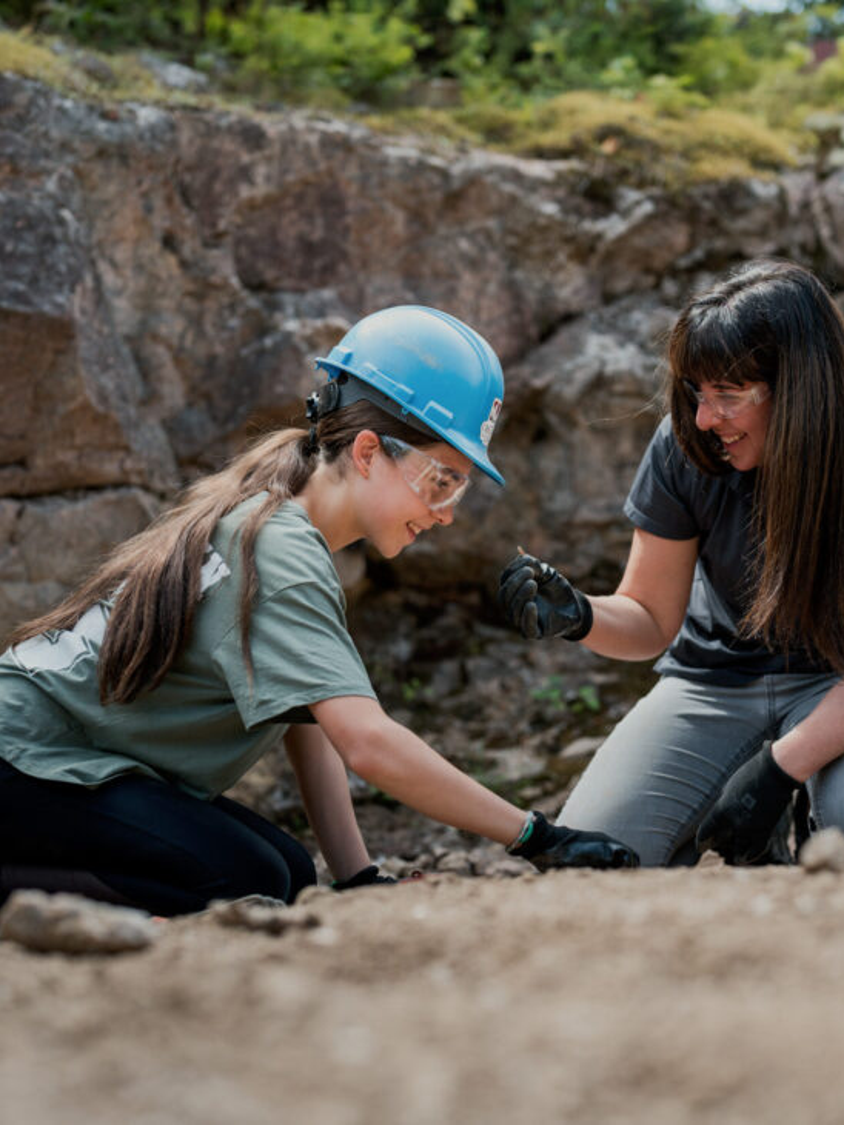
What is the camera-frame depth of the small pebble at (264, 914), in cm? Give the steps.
Edges: (211, 906), (320, 925)
True size across the line of sight: about 14.3 cm
Size in the image = sqrt((320 - 211)^2 + (925 - 906)^2) = 111 px
Focal length: about 1370 px
Distance = focal length * true size / size in the image = 1370 * 14.3 / 111 = 176.5 cm
